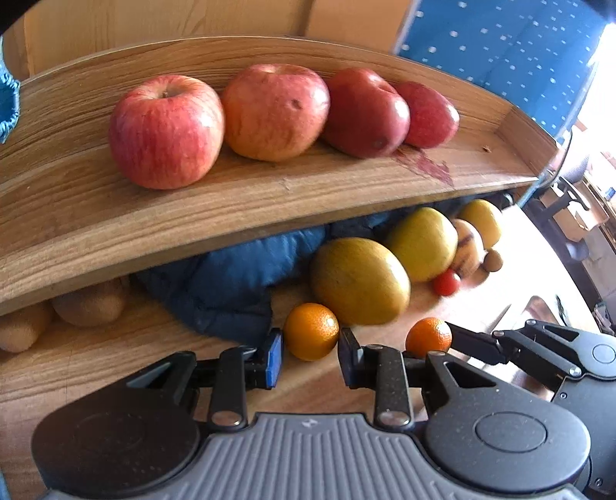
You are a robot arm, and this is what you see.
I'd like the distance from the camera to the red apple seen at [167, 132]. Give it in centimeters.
Roughly 10.1 cm
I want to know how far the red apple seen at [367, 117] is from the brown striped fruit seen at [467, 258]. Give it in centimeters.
Roughly 14.5 cm
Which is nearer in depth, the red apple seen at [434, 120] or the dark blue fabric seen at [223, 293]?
The dark blue fabric
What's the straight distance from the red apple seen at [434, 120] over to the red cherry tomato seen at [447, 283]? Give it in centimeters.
Roughly 13.7 cm
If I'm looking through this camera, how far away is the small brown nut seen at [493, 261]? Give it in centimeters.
Roughly 25.4 cm
